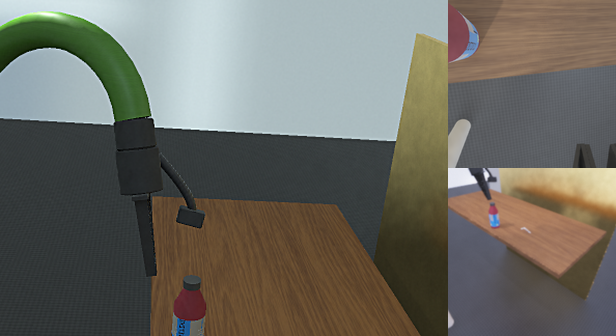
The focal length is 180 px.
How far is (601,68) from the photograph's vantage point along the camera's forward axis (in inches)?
50.04

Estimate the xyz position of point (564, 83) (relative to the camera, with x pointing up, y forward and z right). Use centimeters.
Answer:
(0.2, 124.3, 23.1)

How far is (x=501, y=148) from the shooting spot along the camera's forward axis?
125.2 centimetres

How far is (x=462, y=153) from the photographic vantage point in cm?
121.3

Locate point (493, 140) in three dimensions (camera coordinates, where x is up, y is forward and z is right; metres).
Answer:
(-0.379, 1.231, -0.256)

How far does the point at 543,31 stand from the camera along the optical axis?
27.5 cm

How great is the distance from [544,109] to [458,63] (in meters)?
1.03

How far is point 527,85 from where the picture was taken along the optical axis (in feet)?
3.94

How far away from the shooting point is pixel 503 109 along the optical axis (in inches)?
47.41

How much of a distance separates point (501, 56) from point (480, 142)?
3.538ft

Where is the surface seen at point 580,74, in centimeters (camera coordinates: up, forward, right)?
(6.6, 125.1, 34.9)

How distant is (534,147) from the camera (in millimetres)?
1295

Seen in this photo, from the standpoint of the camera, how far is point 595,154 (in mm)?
1403

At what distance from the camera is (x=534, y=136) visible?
50.29 inches
